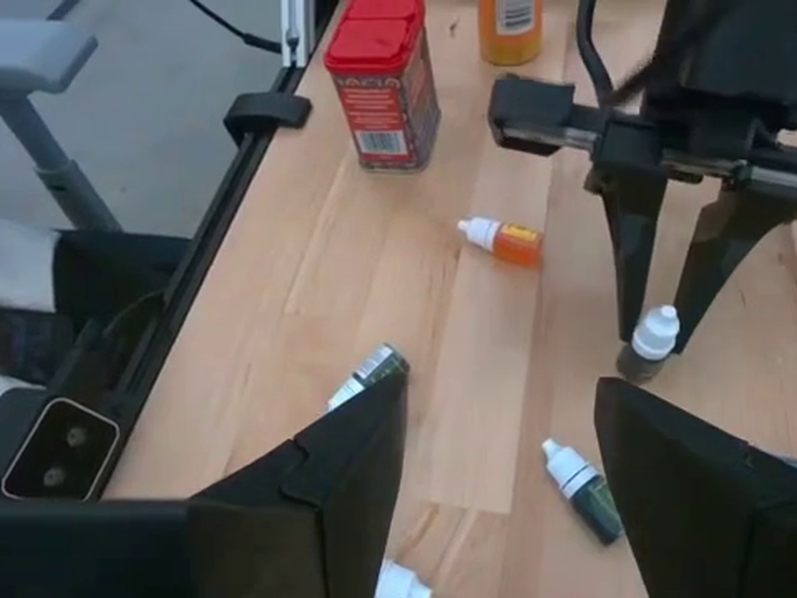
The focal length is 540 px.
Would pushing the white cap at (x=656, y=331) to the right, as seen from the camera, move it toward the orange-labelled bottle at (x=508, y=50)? no
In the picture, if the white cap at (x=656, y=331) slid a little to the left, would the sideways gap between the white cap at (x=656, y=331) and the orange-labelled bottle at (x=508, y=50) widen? no
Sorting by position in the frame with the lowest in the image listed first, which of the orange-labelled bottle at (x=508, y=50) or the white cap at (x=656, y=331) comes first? the white cap
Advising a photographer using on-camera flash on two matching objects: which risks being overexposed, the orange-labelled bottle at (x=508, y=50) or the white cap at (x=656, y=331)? the white cap
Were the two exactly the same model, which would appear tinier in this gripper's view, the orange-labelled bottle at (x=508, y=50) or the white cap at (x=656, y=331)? the orange-labelled bottle
